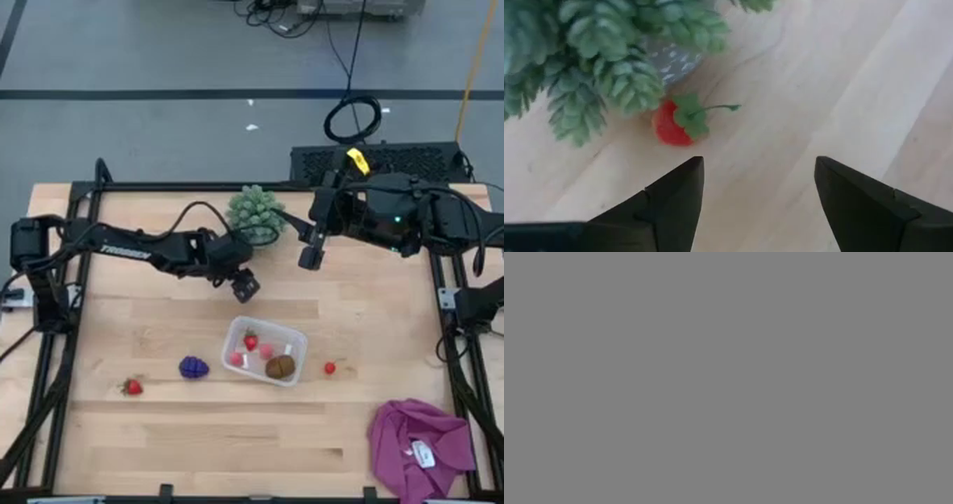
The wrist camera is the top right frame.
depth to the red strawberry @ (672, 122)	145 mm
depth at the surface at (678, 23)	80 mm
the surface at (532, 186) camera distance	148 mm
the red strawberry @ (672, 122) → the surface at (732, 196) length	53 mm
